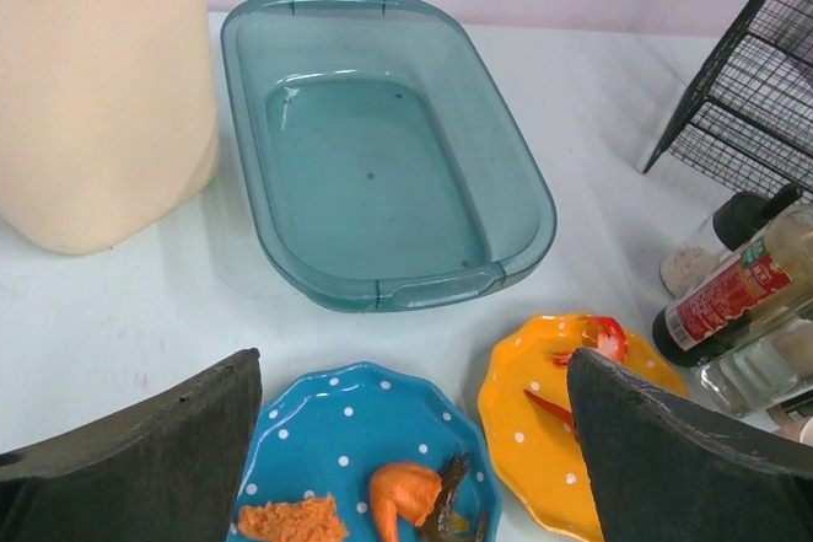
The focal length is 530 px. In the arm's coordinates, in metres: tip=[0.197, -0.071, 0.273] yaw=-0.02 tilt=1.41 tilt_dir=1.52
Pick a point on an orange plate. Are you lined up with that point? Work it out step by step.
Orange plate: at (536, 454)
Spot straight below the gripper: (351, 512)
Error right in the picture ≈ 0.143 m
Error up in the picture ≈ 0.046 m
Picture right, in the arm's axes = (cos(yaw), sin(yaw)) = (cos(-0.02), sin(-0.02)) = (1.000, -0.020)
Picture up, in the arm's axes = (-sin(yaw), cos(yaw)) = (0.020, 1.000)
Move = error right × picture right + error up × picture up = 0.143 × (1.000, -0.020) + 0.046 × (0.020, 1.000) = (0.144, 0.043) m
Goal = tip + move = (0.197, -0.071) + (0.144, 0.043) = (0.341, -0.028) m
Length of the move = √(0.144² + 0.043²) = 0.150 m
Lined up (within 0.02 m)? 0.150 ≥ 0.02, so no
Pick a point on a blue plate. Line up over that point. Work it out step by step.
Blue plate: at (359, 418)
Spot straight below the gripper: (351, 512)
Error right in the picture ≈ 0.003 m
Error up in the picture ≈ 0.067 m
Picture right, in the arm's axes = (cos(yaw), sin(yaw)) = (cos(-0.02), sin(-0.02)) = (1.000, -0.020)
Picture up, in the arm's axes = (-sin(yaw), cos(yaw)) = (0.020, 1.000)
Move = error right × picture right + error up × picture up = 0.003 × (1.000, -0.020) + 0.067 × (0.020, 1.000) = (0.004, 0.067) m
Goal = tip + move = (0.197, -0.071) + (0.004, 0.067) = (0.201, -0.004) m
Length of the move = √(0.004² + 0.067²) = 0.067 m
Lined up already (within 0.02 m)? 0.067 ≥ 0.02, so no
